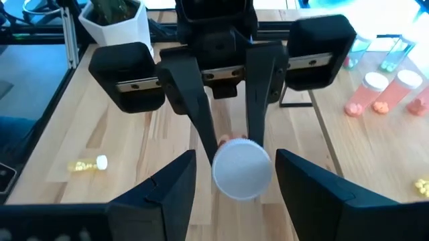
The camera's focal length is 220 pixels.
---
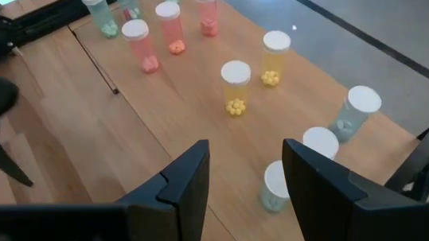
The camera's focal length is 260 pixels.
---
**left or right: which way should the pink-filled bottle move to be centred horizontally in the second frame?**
right

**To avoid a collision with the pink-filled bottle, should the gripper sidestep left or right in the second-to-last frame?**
left

